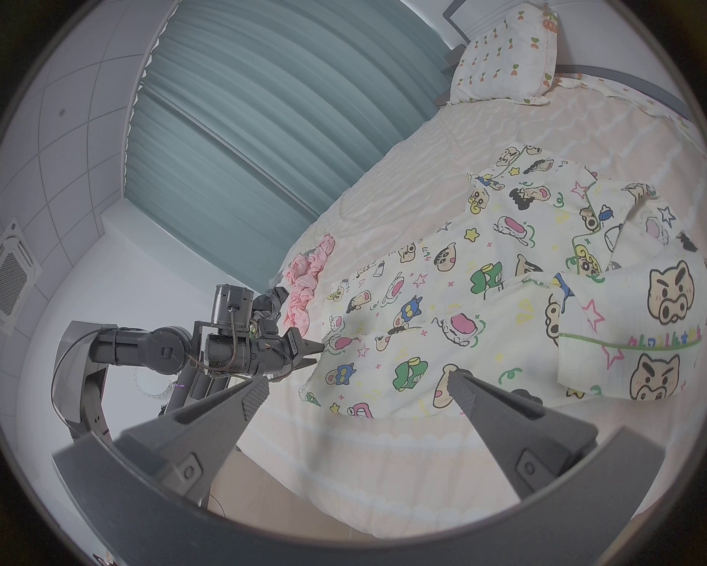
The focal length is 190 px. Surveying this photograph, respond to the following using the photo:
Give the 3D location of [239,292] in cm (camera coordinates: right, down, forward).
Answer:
(-15.3, 1.3, 23.5)

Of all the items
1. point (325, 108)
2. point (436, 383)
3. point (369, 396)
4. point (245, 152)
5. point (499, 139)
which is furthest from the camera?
point (245, 152)

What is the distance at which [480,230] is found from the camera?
24.4 centimetres

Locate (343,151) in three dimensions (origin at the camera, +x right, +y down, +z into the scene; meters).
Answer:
(-0.072, -0.993, 1.265)

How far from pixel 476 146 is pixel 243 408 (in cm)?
60.7

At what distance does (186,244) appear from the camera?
2041 millimetres

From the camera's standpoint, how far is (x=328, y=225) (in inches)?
40.45

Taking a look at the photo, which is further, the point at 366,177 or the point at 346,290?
the point at 366,177

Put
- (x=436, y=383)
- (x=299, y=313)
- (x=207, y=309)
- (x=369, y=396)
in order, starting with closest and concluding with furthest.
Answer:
(x=436, y=383) → (x=369, y=396) → (x=299, y=313) → (x=207, y=309)

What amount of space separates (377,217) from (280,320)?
0.543m

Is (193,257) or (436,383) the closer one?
(436,383)

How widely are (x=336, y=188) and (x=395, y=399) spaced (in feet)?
5.215

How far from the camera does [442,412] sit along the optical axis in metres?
0.160

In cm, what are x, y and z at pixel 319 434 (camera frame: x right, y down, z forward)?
(-5.6, 24.8, 26.1)

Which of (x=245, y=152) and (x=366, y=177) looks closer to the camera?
(x=366, y=177)

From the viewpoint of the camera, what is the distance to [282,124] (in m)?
1.127

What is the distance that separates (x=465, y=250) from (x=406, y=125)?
4.502ft

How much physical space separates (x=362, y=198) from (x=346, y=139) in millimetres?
754

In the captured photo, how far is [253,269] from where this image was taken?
2299 millimetres

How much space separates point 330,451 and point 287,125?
1.755 metres

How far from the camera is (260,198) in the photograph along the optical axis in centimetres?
159.2

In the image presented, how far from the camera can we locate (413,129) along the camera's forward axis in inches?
43.21

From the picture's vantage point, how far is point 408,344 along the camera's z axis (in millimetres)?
235
